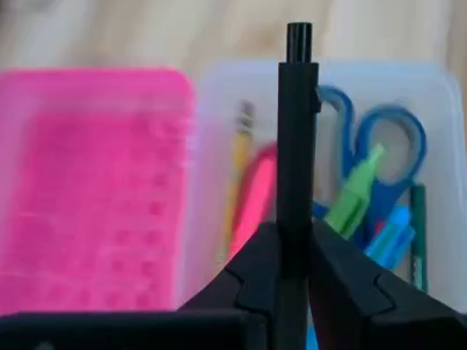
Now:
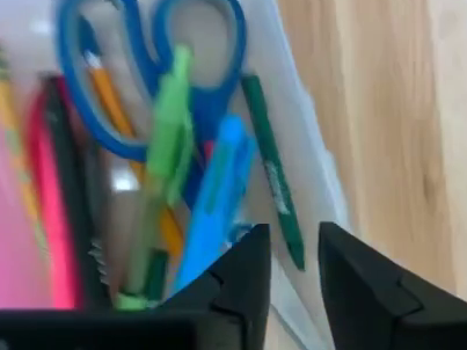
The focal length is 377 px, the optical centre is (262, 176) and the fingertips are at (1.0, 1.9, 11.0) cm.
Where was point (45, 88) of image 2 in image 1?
[269, 149]
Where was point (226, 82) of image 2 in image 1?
[401, 183]
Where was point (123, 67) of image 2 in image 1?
[327, 151]
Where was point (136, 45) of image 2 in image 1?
[344, 139]
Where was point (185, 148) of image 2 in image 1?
[358, 218]
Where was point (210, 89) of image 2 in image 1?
[387, 184]
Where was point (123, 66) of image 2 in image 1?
[328, 151]
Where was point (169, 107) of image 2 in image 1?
[357, 182]
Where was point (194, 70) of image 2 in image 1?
[377, 168]
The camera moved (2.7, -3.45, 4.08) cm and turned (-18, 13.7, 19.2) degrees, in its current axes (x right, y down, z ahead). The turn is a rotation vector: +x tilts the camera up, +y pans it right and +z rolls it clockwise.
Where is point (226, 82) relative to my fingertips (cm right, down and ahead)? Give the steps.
Same point in image 1: (401, 183)
Lens distortion: small
With the camera's turn undone = (401, 183) rotated by (18, -13.7, -19.2) degrees = (286, 34)
Disparity in x = 286 - 226 = 60 px
Pixels from centre = 286 - 262 = 24 px
Depth = (focal length · move right - pixels from centre · move ahead) / disparity = (377 · 2.7 - 24 · 4.08) / 60 = (1017.9 - 97.92) / 60 = 919.98 / 60 = 15.3 cm
Right of the camera = (x - centre x) · depth / focal length = (226 - 262) · 15.3 / 377 = -1.5 cm
Down from the camera = (y - centre y) · depth / focal length = (82 - 176) · 15.3 / 377 = -3.8 cm
From the fingertips = (right, down, depth) - fingertips = (-1.5, -3.8, 15.3) - (1.0, 1.9, 11.0) = (-2.5, -5.7, 4.3) cm
Would closing now pinch that exact spot? no
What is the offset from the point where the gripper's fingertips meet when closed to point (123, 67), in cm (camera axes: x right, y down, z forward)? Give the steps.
Same point in image 1: (327, 151)
Lens distortion: small
With the camera's turn undone = (327, 151) rotated by (18, -13.7, -19.2) degrees = (205, 21)
Disparity in x = 205 - 123 = 82 px
Pixels from centre = 205 - 262 = -57 px
Depth = (focal length · move right - pixels from centre · move ahead) / disparity = (377 · 2.7 - (-57) · 4.08) / 82 = (1017.9 - (-232.56)) / 82 = 1250.46 / 82 = 15.2 cm
Right of the camera = (x - centre x) · depth / focal length = (123 - 262) · 15.2 / 377 = -5.6 cm
Down from the camera = (y - centre y) · depth / focal length = (67 - 176) · 15.2 / 377 = -4.4 cm
From the fingertips = (right, down, depth) - fingertips = (-5.6, -4.4, 15.2) - (1.0, 1.9, 11.0) = (-6.6, -6.3, 4.2) cm
Would closing now pinch that exact spot? no
